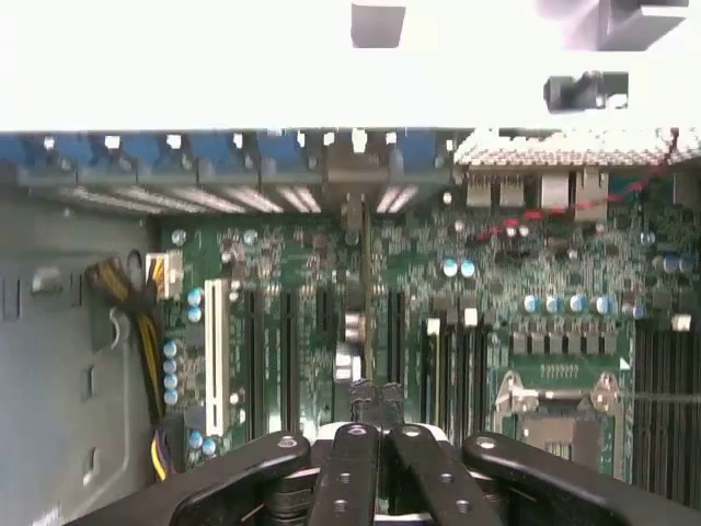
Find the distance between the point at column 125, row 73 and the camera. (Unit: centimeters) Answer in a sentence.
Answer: From where the picture was taken, the point at column 125, row 73 is about 9.8 cm away.
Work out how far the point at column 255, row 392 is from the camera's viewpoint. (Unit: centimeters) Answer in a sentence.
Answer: Relative to the camera, the point at column 255, row 392 sits at a depth of 24.9 cm.
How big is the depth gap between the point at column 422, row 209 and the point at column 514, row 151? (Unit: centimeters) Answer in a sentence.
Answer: The point at column 422, row 209 is farther from the camera than the point at column 514, row 151 by 6.3 cm.
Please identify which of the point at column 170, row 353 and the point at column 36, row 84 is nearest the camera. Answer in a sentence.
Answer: Looking at the point at column 170, row 353 and the point at column 36, row 84, the camera sits closer to the point at column 36, row 84.
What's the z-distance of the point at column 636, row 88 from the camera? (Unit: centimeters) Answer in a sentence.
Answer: The point at column 636, row 88 lies at roughly 9.8 cm from the camera.
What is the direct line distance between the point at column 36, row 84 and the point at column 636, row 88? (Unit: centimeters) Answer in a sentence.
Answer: The vector from the point at column 36, row 84 to the point at column 636, row 88 has a length of 13.8 cm.
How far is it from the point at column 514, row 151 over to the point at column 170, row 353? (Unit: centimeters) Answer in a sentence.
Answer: Taking depth into account, the point at column 514, row 151 and the point at column 170, row 353 are 20.7 cm apart.
